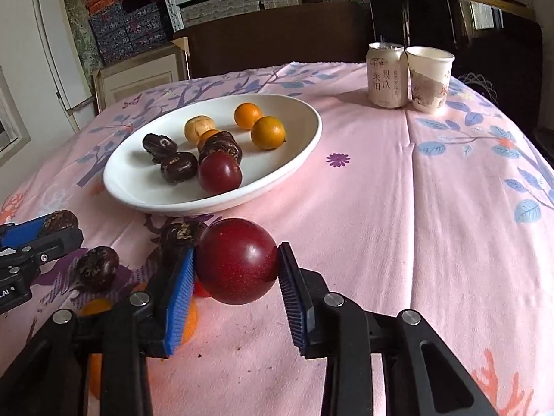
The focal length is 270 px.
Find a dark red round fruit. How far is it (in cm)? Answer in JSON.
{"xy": [236, 266], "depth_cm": 10.7}
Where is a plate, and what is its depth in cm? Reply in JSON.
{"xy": [279, 173], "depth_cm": 20.6}
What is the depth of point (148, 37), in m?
1.274
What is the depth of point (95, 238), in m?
0.249
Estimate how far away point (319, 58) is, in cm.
102.9
